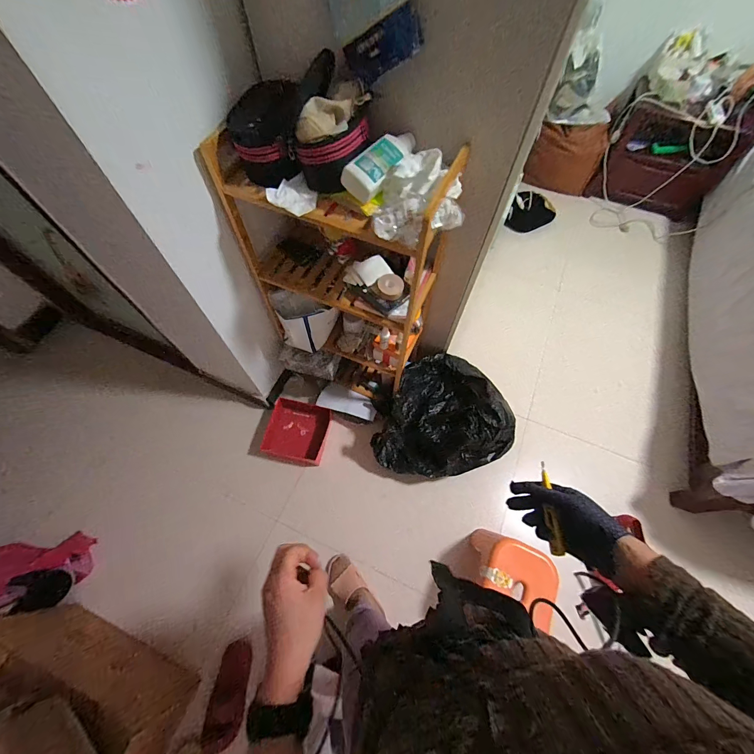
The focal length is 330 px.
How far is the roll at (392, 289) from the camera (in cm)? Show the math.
Opposite edges: (376, 287), (404, 287)
True size parallel to the image plane: about 8.1 cm
Size in pixels = 404 - 376 = 28 px
Distance = focal length * true size / size in pixels = 330 * 8.1 / 28 = 95.5 cm
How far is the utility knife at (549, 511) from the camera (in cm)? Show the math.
Opposite edges: (541, 463), (562, 557)
True size parallel to the image plane: about 14.1 cm
Size in pixels = sqrt((562 - 541)^2 + (557 - 463)^2) = 96 px
Distance = focal length * true size / size in pixels = 330 * 14.1 / 96 = 48.5 cm
